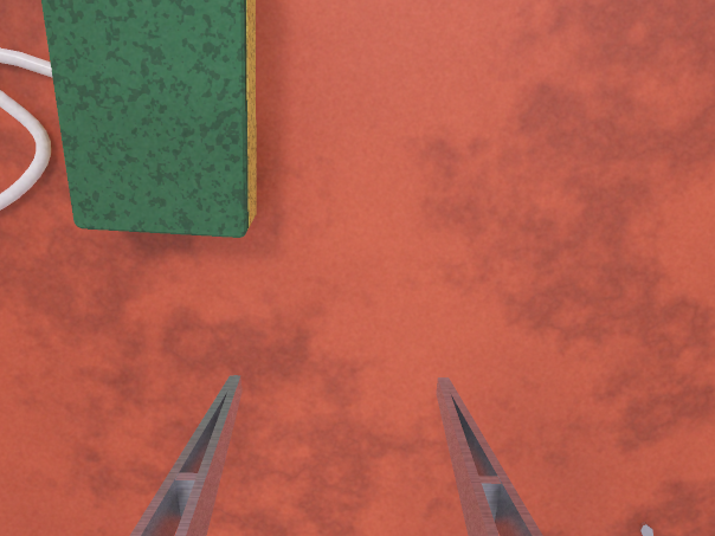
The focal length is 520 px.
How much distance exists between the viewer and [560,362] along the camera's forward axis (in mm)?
264

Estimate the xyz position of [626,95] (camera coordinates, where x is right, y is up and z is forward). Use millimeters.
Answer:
(108, 69, 215)

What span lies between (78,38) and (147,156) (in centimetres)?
4.4

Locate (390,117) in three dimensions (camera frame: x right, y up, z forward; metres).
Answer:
(0.013, 0.062, 0.216)

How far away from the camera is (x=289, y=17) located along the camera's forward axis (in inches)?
7.90

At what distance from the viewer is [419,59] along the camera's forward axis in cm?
20.8

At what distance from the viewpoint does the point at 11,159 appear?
0.715ft

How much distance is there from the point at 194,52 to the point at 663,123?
0.613 ft

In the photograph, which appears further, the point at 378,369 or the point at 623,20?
the point at 378,369

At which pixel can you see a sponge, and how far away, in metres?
(156, 107), 0.185 metres

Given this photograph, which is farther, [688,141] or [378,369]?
[378,369]

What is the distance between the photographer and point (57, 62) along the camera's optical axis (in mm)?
179

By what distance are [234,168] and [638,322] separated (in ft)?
0.66

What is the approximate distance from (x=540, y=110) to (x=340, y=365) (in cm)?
14.7

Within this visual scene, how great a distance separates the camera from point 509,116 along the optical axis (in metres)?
0.22

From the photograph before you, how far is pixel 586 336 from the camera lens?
258 millimetres

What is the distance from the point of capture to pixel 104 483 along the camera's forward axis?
0.29 metres
